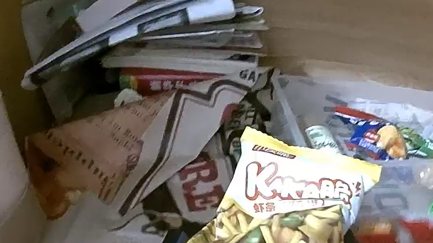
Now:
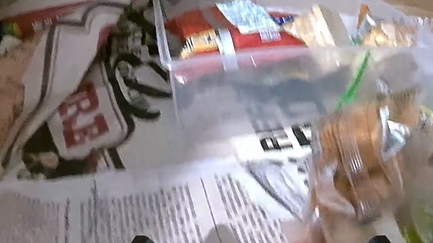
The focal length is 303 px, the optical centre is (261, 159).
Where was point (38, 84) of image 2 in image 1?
[157, 143]
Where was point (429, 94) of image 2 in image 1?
out of view
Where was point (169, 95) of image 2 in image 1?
hidden
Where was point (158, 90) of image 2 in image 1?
hidden
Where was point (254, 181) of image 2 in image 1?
out of view
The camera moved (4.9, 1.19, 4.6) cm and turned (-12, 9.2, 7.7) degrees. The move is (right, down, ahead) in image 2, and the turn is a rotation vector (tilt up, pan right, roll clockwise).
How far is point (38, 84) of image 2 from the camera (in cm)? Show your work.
Same point in image 1: (157, 143)
Lens distortion: too large to triangulate
Depth ≈ 21.0 cm
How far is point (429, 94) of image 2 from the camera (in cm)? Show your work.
Same point in image 1: out of view, so can't triangulate
Depth ≈ 19.5 cm
